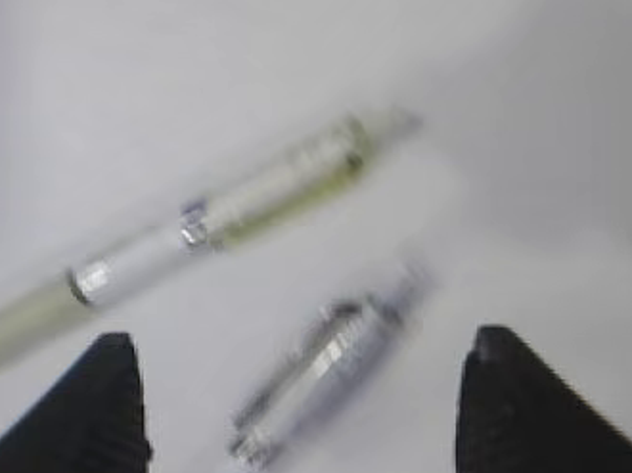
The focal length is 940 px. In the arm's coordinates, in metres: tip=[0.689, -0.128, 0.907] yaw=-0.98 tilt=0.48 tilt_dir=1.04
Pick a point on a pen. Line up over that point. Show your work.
Pen: at (328, 161)
Going straight down, the gripper lands at: (390, 260)
Offset right in the picture: about -0.016 m
Offset up in the picture: about 0.025 m
Picture right, in the arm's axes = (cos(yaw), sin(yaw)) = (cos(-0.98), sin(-0.98)) = (0.557, -0.830)
Picture up, in the arm's axes = (-sin(yaw), cos(yaw)) = (0.830, 0.557)
Move = offset right * picture right + offset up * picture up = -0.016 * (0.557, -0.830) + 0.025 * (0.830, 0.557) = (0.012, 0.027) m
New position = tip + move = (0.689, -0.128) + (0.012, 0.027) = (0.701, -0.101) m
Length of the move = sqrt(0.012^2 + 0.027^2) = 0.030 m
Already lined up (within 0.02 m)? 0.030 >= 0.02, so no
